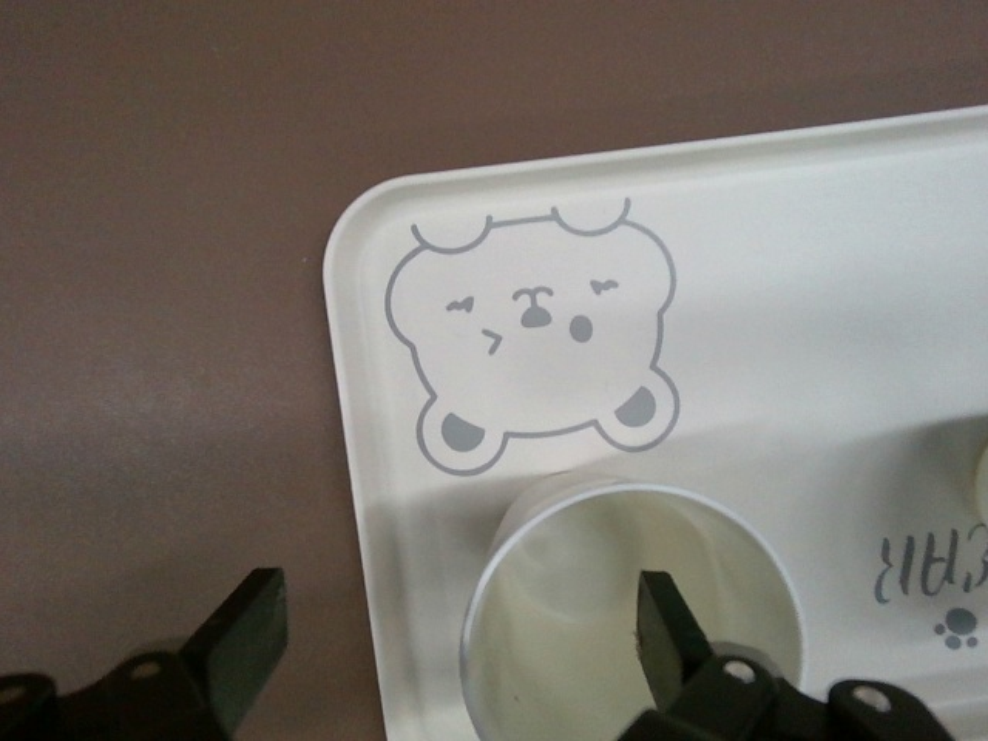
Up or down relative to the camera picture to get the arm pointing at the tray at (743, 323)?
Answer: Up.
Could you estimate how far the cup at (550, 670) is from the fingertips of the gripper?
Answer: 5.4 cm.
left or right of the gripper, the tray at (743, 323)?
Answer: Right.
What is the depth gap between the gripper fingertips and the tray at (743, 323), along the approach direction only?
Answer: 5.8 cm.
